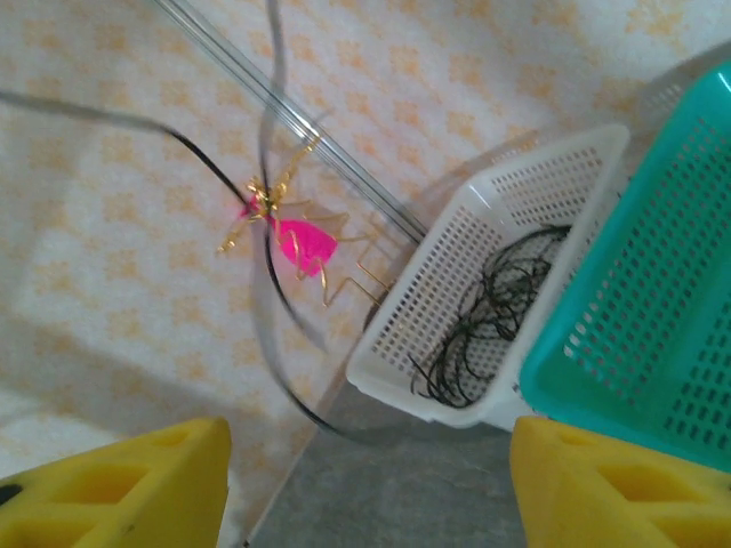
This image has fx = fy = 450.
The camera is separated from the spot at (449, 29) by 22 inches.
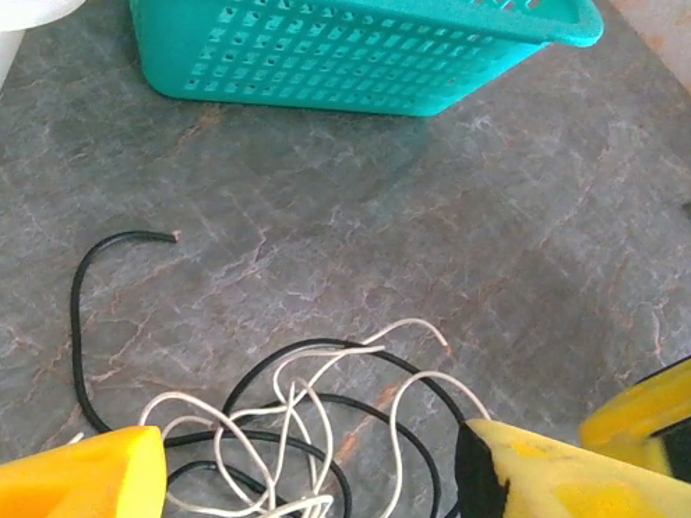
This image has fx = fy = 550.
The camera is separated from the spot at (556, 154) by 17 inches.
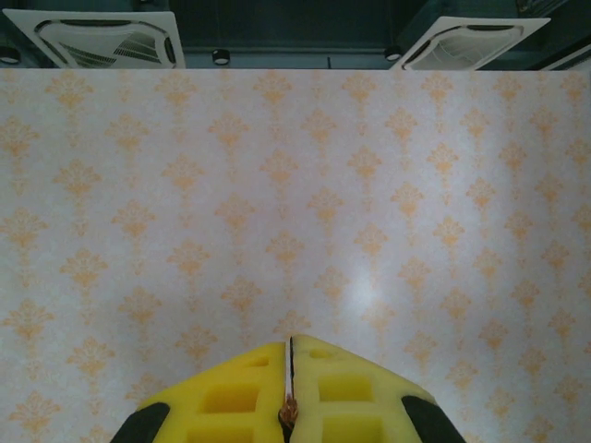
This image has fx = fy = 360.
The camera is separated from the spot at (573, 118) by 27 inches.
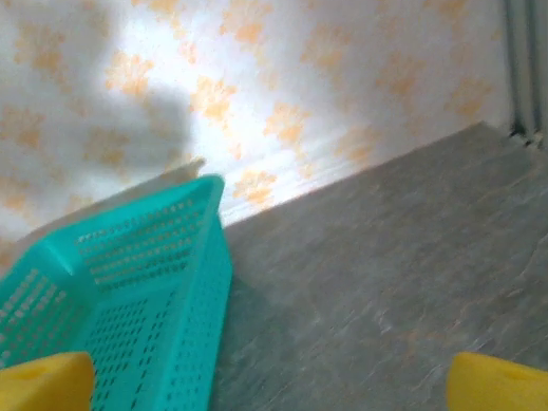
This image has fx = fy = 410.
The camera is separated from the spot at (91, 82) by 18 inches.
